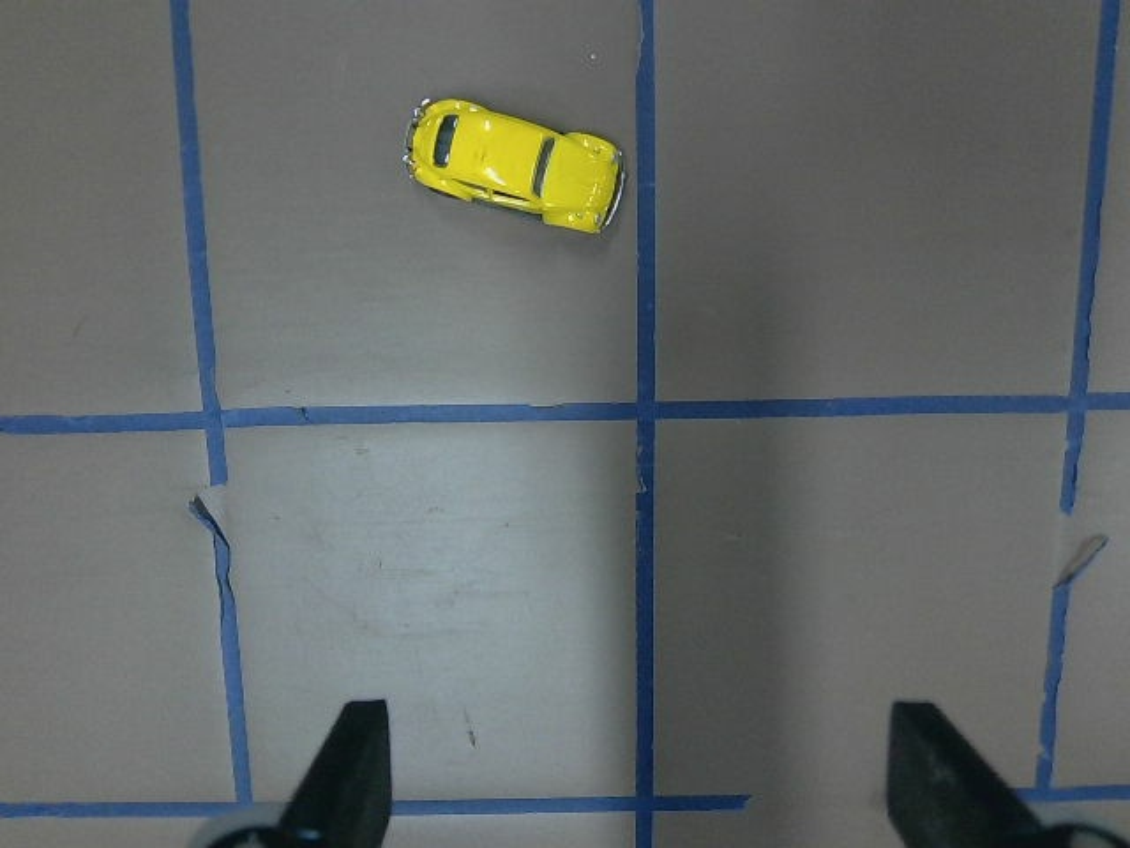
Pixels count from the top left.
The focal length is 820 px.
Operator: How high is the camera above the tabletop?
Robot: 17.8 inches
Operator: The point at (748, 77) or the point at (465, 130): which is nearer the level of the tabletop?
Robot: the point at (748, 77)
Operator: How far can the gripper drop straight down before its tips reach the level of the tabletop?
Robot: 11.9 inches
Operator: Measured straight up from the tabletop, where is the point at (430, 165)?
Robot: 0.9 inches
